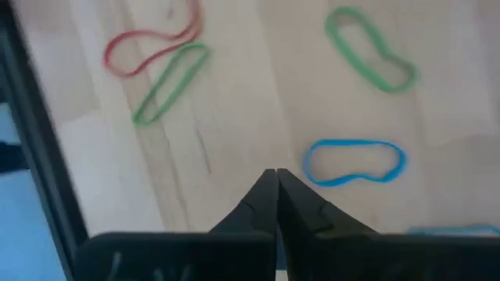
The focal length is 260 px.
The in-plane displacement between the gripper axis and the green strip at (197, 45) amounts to 5.0cm to the left and 5.5cm up.
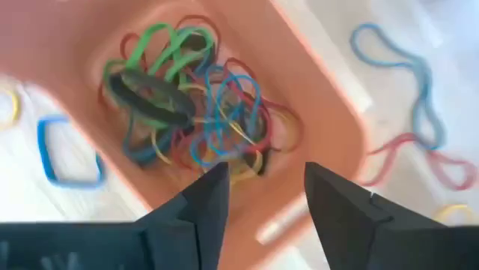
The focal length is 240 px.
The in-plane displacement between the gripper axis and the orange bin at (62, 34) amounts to 12.8cm to the left and 6.2cm up.
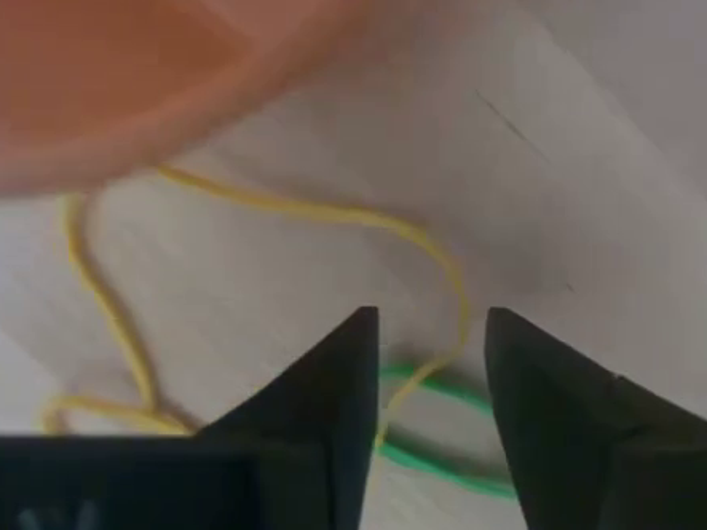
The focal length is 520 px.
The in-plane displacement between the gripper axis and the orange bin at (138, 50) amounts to 6.0cm to the left and 5.6cm up.
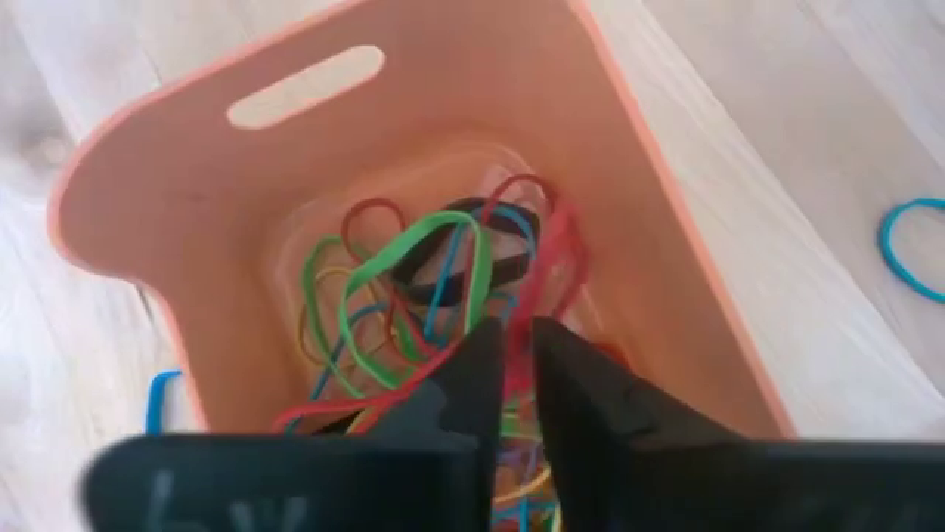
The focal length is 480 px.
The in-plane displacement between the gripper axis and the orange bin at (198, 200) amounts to 9.7cm to the left and 2.2cm up.
